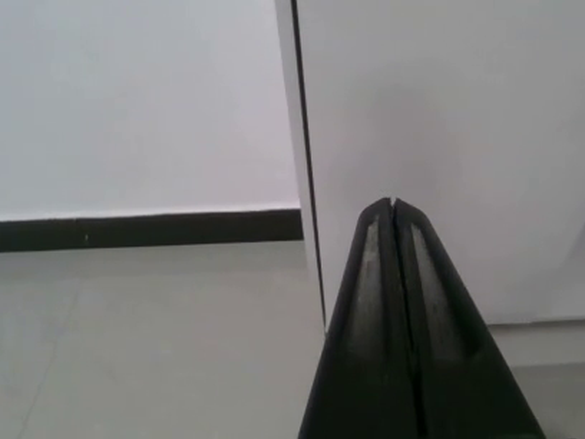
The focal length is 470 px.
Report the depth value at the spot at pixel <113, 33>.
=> About 46.0 centimetres from the camera.
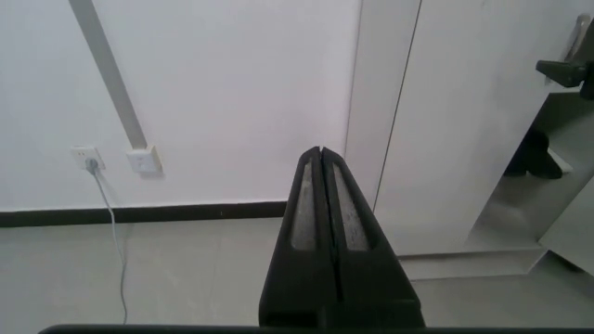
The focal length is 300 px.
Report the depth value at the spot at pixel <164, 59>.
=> About 55.0 centimetres from the camera.
